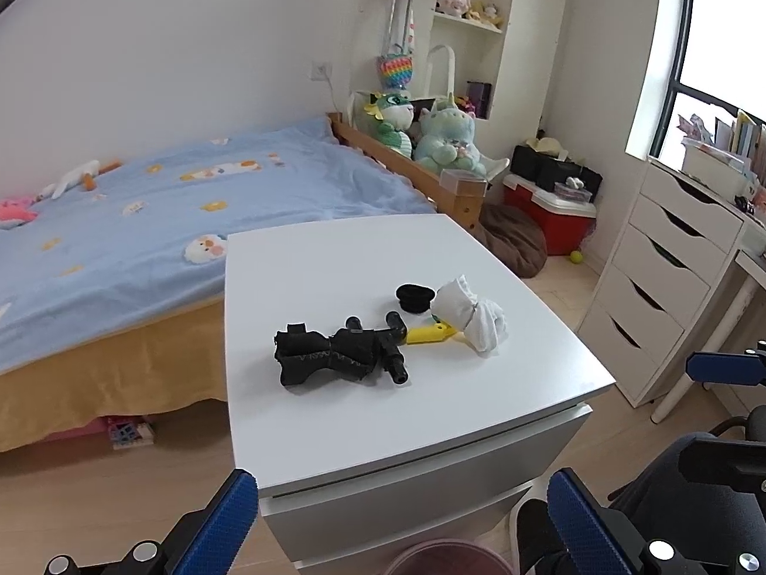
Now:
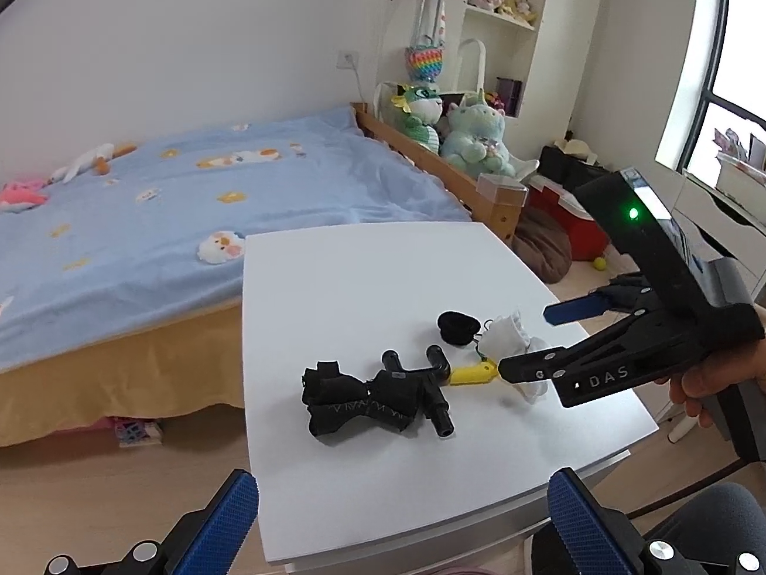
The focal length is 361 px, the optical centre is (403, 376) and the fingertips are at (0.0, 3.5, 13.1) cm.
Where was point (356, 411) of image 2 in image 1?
[319, 361]
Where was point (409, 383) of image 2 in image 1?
[365, 336]
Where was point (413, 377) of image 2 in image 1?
[370, 332]
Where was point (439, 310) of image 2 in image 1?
[398, 284]
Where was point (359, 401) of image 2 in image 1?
[322, 352]
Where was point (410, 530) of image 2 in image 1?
[373, 464]
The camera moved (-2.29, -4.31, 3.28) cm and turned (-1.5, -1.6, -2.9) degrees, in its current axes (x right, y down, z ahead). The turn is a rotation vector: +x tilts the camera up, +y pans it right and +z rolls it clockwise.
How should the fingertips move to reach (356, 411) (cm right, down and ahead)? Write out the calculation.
Same point in image 1: (319, 361)
Lens distortion: small
With the camera's turn undone = (319, 361) rotated by (1.5, 1.6, 2.9) degrees = (331, 348)
Disparity in y = 348 - 411 = -63 px
Pixels from centre = 348 - 376 = -28 px
Depth = (focal length * move down - pixels from centre * move ahead) / disparity = (361 * (-4.31) - (-28) * 3.28) / (-63) = (-1555.91 - (-91.84)) / (-63) = -1464.07 / (-63) = 23.2 cm
Right of the camera = (x - centre x) * depth / focal length = (356 - 403) * 23.2 / 361 = -3.0 cm
Down from the camera = (y - centre y) * depth / focal length = (411 - 376) * 23.2 / 361 = 2.2 cm
Offset = (right, down, depth) - fingertips = (-3.0, 2.2, 23.2) - (0.0, 3.5, 13.1) = (-3.0, -1.3, 10.1) cm
Between the fingers? no
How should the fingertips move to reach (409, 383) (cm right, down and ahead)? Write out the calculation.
Same point in image 1: (365, 336)
Lens distortion: small
With the camera's turn undone = (365, 336) rotated by (1.5, 1.6, 2.9) degrees = (377, 325)
Disparity in y = 325 - 383 = -58 px
Pixels from centre = 325 - 376 = -51 px
Depth = (focal length * move down - pixels from centre * move ahead) / disparity = (361 * (-4.31) - (-51) * 3.28) / (-58) = (-1555.91 - (-167.28)) / (-58) = -1388.63 / (-58) = 23.9 cm
Right of the camera = (x - centre x) * depth / focal length = (409 - 403) * 23.9 / 361 = 0.4 cm
Down from the camera = (y - centre y) * depth / focal length = (383 - 376) * 23.9 / 361 = 0.5 cm
Offset = (right, down, depth) - fingertips = (0.4, 0.5, 23.9) - (0.0, 3.5, 13.1) = (0.4, -3.0, 10.8) cm
Between the fingers? no
